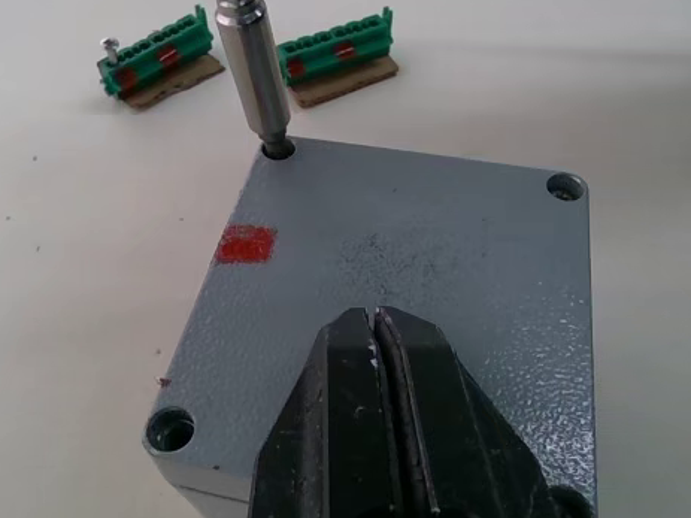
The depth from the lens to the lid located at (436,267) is 11 centimeters.
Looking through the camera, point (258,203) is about 12 centimeters away.
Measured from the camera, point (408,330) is 8 centimeters away.
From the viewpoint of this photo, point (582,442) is 9 centimeters away.
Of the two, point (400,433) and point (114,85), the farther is point (114,85).
